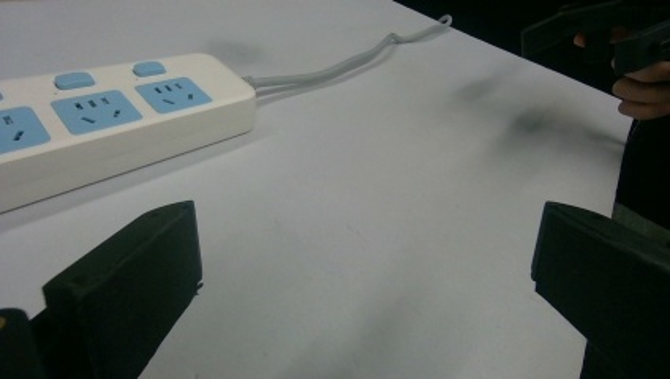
**For the power strip located at (101, 119) and the point at (68, 35), which is farther from the camera?**
The point at (68, 35)

**i need the depth for the point at (419, 329)
(in inches)**
6.5 in

**Say how far the power strip located at (101, 119) is from the point at (242, 341). (in inches)**
5.4 in

